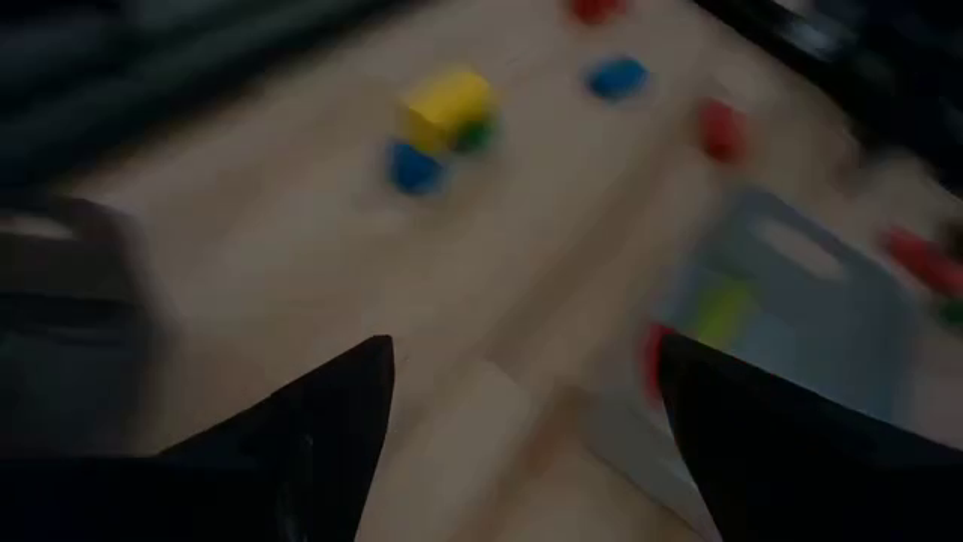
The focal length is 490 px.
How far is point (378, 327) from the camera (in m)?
0.29
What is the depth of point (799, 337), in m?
0.36
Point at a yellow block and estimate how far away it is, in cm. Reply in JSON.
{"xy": [453, 103], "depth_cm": 31.2}
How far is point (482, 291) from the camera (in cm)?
32.1
